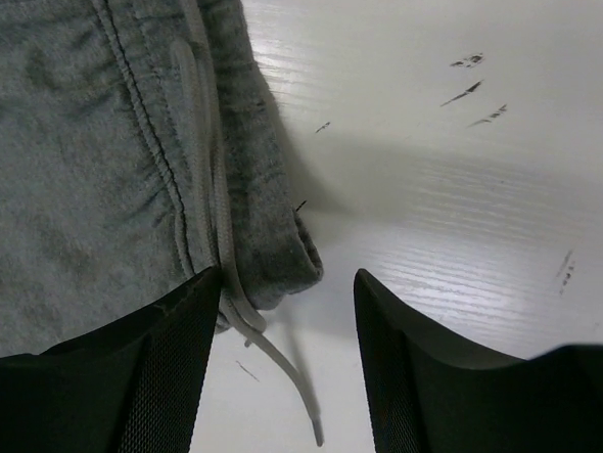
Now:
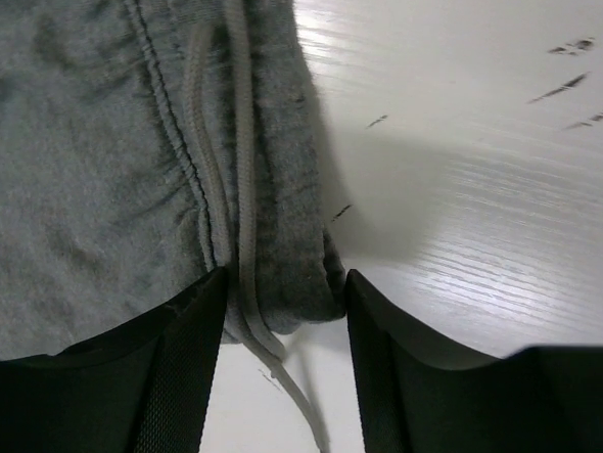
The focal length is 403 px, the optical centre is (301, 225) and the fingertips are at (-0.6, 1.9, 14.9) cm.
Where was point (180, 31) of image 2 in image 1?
[153, 54]
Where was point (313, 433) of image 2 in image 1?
[303, 400]
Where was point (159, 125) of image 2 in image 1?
[139, 134]
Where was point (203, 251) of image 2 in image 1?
[178, 247]
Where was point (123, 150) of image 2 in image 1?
[107, 158]
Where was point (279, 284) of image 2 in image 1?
[261, 265]
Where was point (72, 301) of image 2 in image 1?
[58, 305]
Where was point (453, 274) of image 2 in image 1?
[398, 254]
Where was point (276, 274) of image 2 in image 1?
[255, 256]
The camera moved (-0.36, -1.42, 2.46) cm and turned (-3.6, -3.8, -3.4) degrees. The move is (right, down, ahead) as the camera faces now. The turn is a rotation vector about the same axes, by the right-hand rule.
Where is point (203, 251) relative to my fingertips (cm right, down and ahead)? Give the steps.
In image 1: (178, 247)
Lens distortion: small
Without the rotation = (178, 247) rotated by (3.6, 3.8, 3.4) degrees = (206, 215)
Disparity in y = 215 - 251 = -36 px
Pixels from centre = 215 - 225 = -10 px
Depth = (focal length * move down - pixels from centre * move ahead) / disparity = (403 * (-1.42) - (-10) * 2.46) / (-36) = (-572.26 - (-24.6)) / (-36) = -547.66 / (-36) = 15.2 cm
Right of the camera = (x - centre x) * depth / focal length = (203 - 301) * 15.2 / 403 = -3.7 cm
Down from the camera = (y - centre y) * depth / focal length = (251 - 225) * 15.2 / 403 = 1.0 cm
From the fingertips = (right, down, depth) - fingertips = (-3.7, 1.0, 15.2) - (-0.6, 1.9, 14.9) = (-3.1, -0.9, 0.3) cm
Would closing now pinch that exact spot? maybe
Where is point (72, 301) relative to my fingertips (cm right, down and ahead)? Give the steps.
In image 1: (58, 305)
Lens distortion: small
Without the rotation = (58, 305) rotated by (3.6, 3.8, 3.4) degrees = (92, 263)
Disparity in y = 263 - 301 = -38 px
Pixels from centre = 263 - 225 = 38 px
Depth = (focal length * move down - pixels from centre * move ahead) / disparity = (403 * (-1.42) - 38 * 2.46) / (-38) = (-572.26 - 93.48) / (-38) = -665.74 / (-38) = 17.5 cm
Right of the camera: about -10.1 cm
Down from the camera: about 3.3 cm
From the fingertips = (right, down, depth) - fingertips = (-10.1, 3.3, 17.5) - (-0.6, 1.9, 14.9) = (-9.5, 1.4, 2.6) cm
Would closing now pinch that exact spot? no
